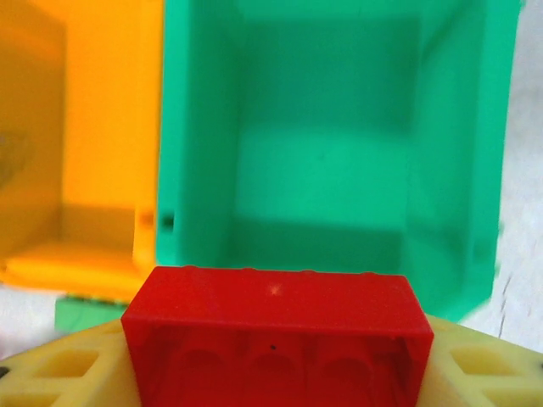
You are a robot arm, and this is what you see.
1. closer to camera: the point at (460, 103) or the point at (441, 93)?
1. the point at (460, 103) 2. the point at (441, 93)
1.
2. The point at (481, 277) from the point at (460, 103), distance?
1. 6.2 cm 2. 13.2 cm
1.
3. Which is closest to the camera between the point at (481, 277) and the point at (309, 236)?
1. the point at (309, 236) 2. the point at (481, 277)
2.
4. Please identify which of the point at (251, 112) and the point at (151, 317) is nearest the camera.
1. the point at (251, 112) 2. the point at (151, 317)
2.
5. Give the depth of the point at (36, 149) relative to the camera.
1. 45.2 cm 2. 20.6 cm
2.
